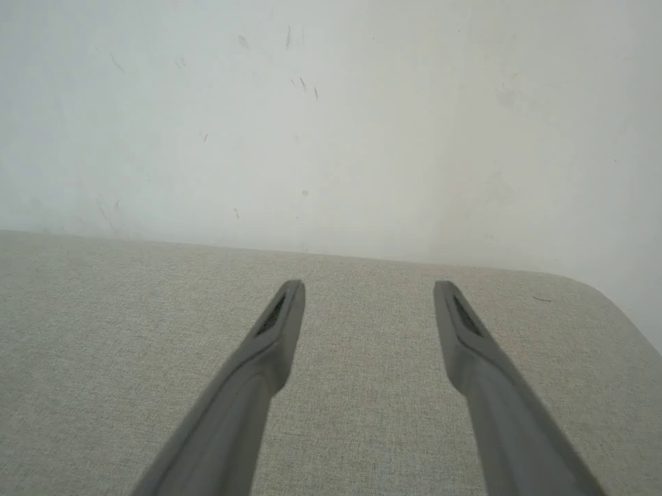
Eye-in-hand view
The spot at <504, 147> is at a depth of 45.8 centimeters.
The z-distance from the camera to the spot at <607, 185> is 45.0 centimeters.
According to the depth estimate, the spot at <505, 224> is 51.5 centimeters from the camera.
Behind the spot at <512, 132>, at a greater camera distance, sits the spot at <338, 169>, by 8.2 centimeters.
